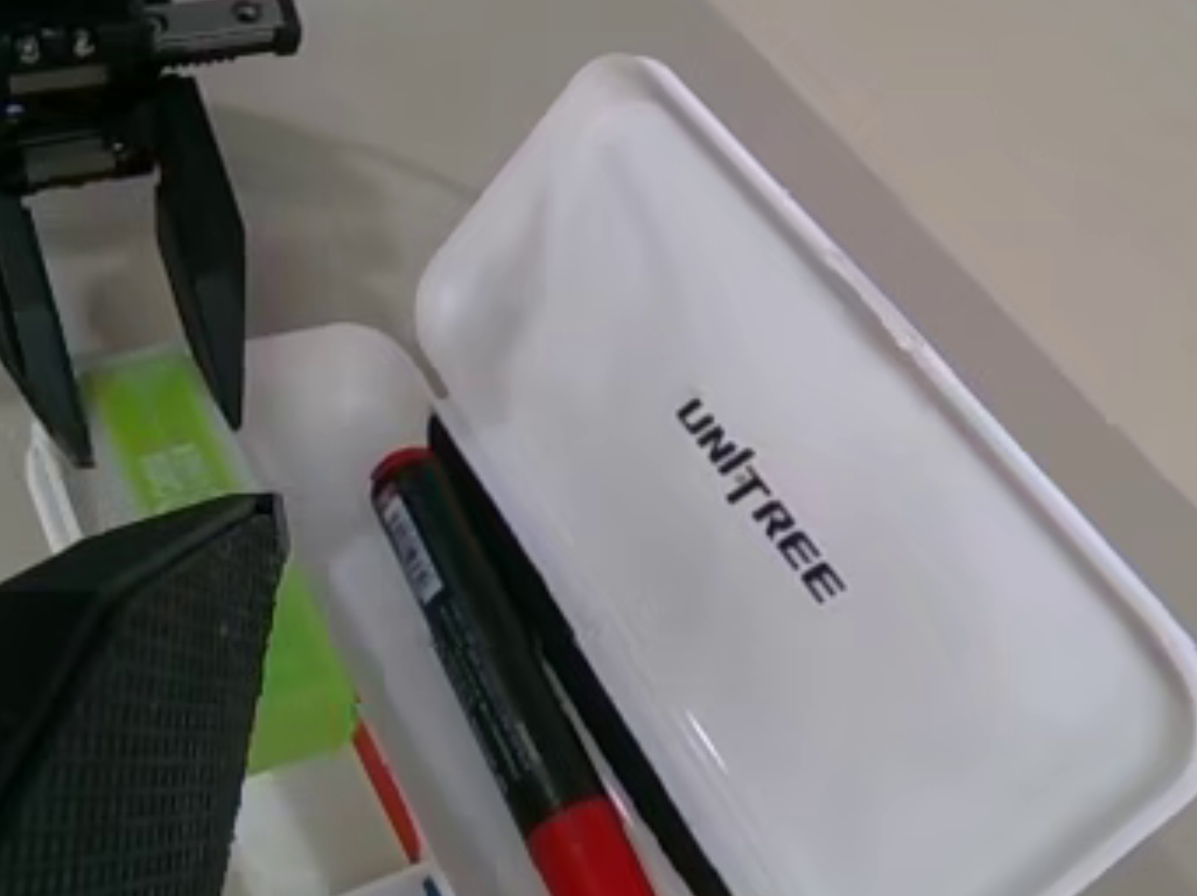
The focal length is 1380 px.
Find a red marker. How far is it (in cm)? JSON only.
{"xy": [575, 834], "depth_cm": 24.7}
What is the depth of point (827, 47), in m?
0.501
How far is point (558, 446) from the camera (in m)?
0.288
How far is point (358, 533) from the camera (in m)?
0.302
